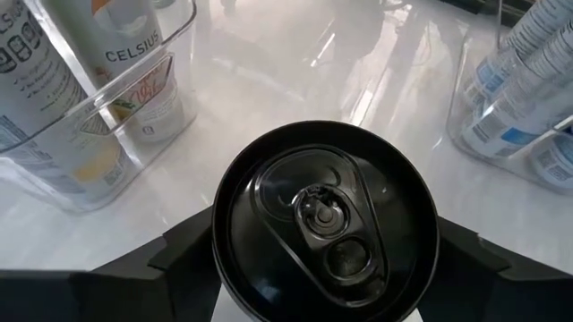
Given point 350,46 and point 199,306, return the one closer to the camera.
Point 199,306.
Given point 261,309 and point 77,242, return the one closer to the camera.
Point 261,309.
Estimate the distance from the camera to point 164,199.
0.238 m.
Depth to point 158,199, please.
0.237 m.
Point 164,86 closer than 0.1 m to the lens?
No.
Tell me how far it is between point 158,199 and point 77,242.
0.063 m.
need distance point 350,46 to point 261,309
0.357 m.
